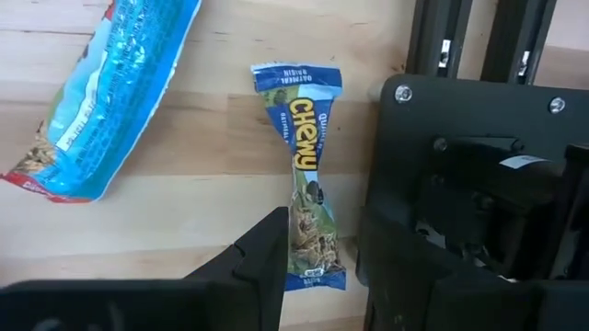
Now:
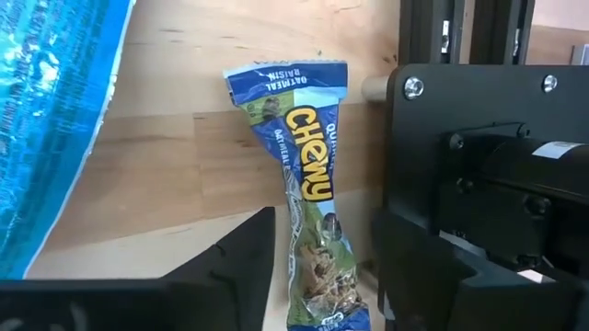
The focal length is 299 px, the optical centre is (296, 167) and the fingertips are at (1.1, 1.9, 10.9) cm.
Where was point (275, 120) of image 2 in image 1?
[282, 106]
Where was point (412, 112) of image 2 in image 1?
[401, 114]
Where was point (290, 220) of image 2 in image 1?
[292, 188]
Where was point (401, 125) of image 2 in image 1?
[390, 124]
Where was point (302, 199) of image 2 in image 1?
[293, 167]
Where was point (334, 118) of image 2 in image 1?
[327, 109]
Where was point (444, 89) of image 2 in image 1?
[435, 98]
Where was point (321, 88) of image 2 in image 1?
[321, 86]
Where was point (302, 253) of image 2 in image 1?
[293, 212]
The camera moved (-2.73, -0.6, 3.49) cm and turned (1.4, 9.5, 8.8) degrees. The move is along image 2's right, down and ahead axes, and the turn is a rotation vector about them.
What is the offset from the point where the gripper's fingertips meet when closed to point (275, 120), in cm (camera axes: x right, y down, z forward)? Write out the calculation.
In image 1: (282, 106)
Lens distortion: small
Corrected for the turn = (282, 106) rotated by (-1.4, -9.5, -8.8) degrees = (223, 119)
Parallax in x = 223 - 275 = -52 px
Pixels from centre = 223 - 296 = -73 px
Depth = (focal length * move right - pixels from centre * move ahead) / parallax = (299 * (-2.73) - (-73) * 3.49) / (-52) = (-816.27 - (-254.77)) / (-52) = -561.5 / (-52) = 10.8 cm
Right of the camera = (x - centre x) * depth / focal length = (275 - 296) * 10.8 / 299 = -0.8 cm
Down from the camera = (y - centre y) * depth / focal length = (120 - 167) * 10.8 / 299 = -1.7 cm
From the fingertips = (right, down, depth) - fingertips = (-0.8, -1.7, 10.8) - (1.1, 1.9, 10.9) = (-1.9, -3.6, -0.1) cm
Between the fingers? no
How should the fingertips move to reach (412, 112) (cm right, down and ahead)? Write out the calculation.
In image 1: (401, 114)
Lens distortion: small
Corrected for the turn = (401, 114) rotated by (-1.4, -9.5, -8.8) degrees = (340, 112)
Parallax in x = 340 - 412 = -72 px
Pixels from centre = 340 - 296 = 44 px
Depth = (focal length * move right - pixels from centre * move ahead) / parallax = (299 * (-2.73) - 44 * 3.49) / (-72) = (-816.27 - 153.56) / (-72) = -969.83 / (-72) = 13.5 cm
Right of the camera = (x - centre x) * depth / focal length = (412 - 296) * 13.5 / 299 = 5.2 cm
Down from the camera = (y - centre y) * depth / focal length = (112 - 167) * 13.5 / 299 = -2.5 cm
From the fingertips = (right, down, depth) - fingertips = (5.2, -2.5, 13.5) - (1.1, 1.9, 10.9) = (4.1, -4.4, 2.6) cm
Between the fingers? no
